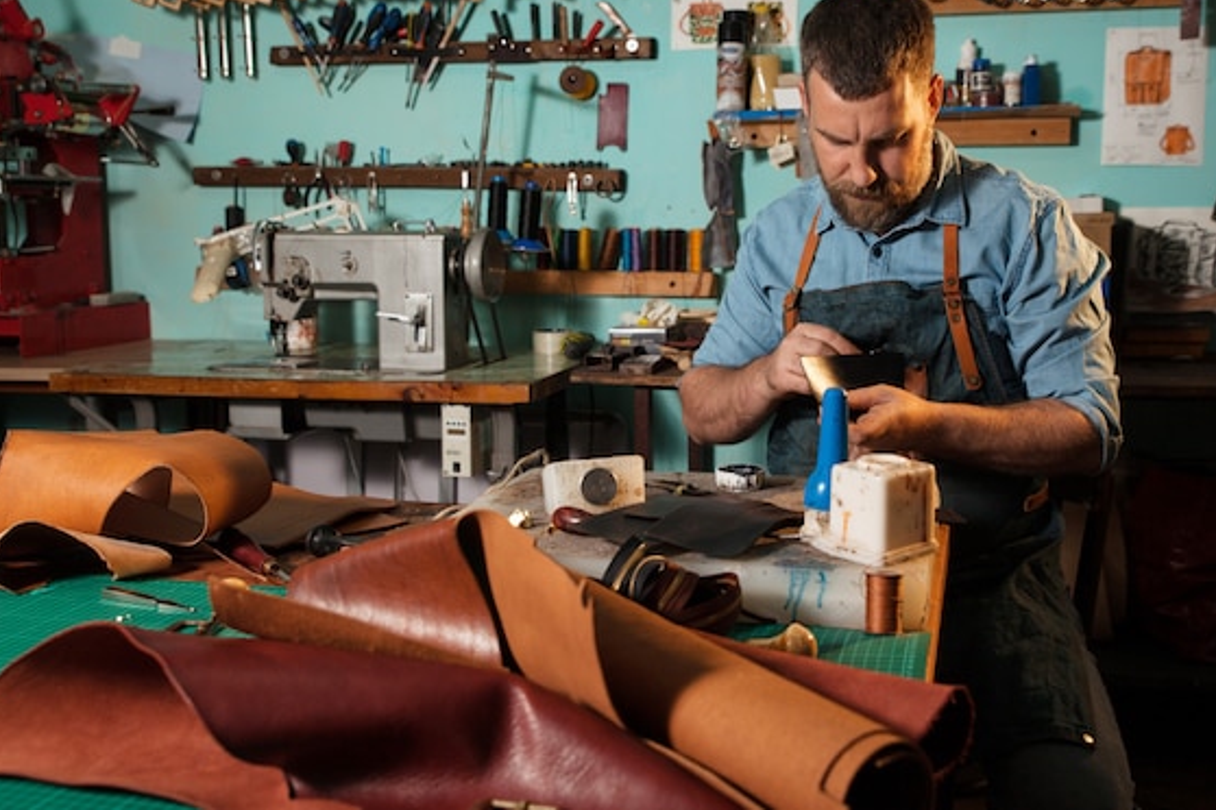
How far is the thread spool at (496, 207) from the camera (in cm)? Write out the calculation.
Endpoints: (499, 175), (496, 231)
Actual span ≈ 19.5 cm
Span in pixels = sqrt((499 - 496)^2 + (231 - 175)^2) = 56 px
Focal length ≈ 1250 px
Distance = focal length * actual span / span in pixels = 1250 * 19.5 / 56 = 435.3 cm
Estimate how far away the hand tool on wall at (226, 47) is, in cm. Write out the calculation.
Endpoints: (223, 7), (226, 80)
Actual span ≈ 27.3 cm
Span in pixels = sqrt((226 - 223)^2 + (80 - 7)^2) = 73 px
Distance = focal length * actual span / span in pixels = 1250 * 27.3 / 73 = 467.5 cm
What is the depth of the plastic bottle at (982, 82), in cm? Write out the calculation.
Endpoints: (975, 58), (986, 108)
Actual span ≈ 16.4 cm
Span in pixels = sqrt((986 - 975)^2 + (108 - 58)^2) = 51 px
Distance = focal length * actual span / span in pixels = 1250 * 16.4 / 51 = 402.0 cm
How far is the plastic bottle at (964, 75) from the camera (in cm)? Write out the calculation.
Endpoints: (972, 37), (960, 105)
Actual span ≈ 22.3 cm
Span in pixels = sqrt((972 - 960)^2 + (105 - 37)^2) = 69 px
Distance = focal length * actual span / span in pixels = 1250 * 22.3 / 69 = 404.0 cm
